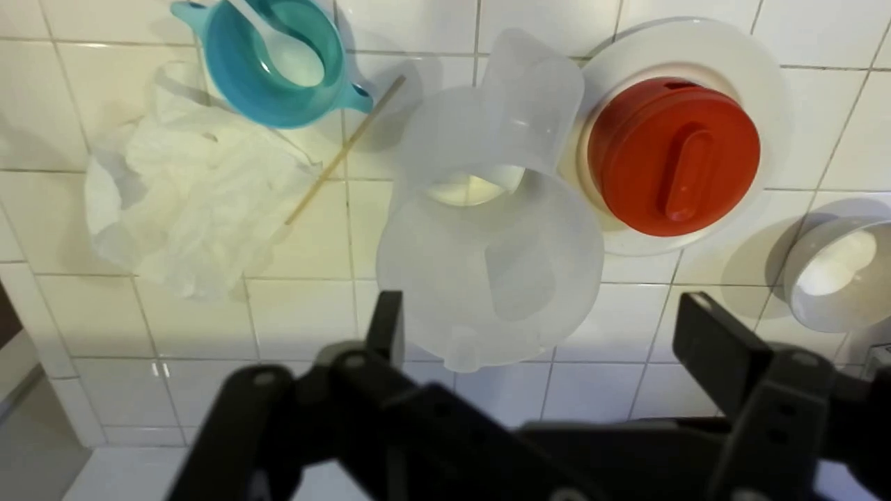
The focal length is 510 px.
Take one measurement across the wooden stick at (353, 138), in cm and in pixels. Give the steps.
True span ≈ 17.7 cm
Opposite edges: (286, 224), (403, 76)
Span in pixels = √((403 - 286)² + (224 - 76)²) = 189 px
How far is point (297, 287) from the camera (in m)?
0.527
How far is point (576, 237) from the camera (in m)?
0.297
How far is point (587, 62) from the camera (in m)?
0.420
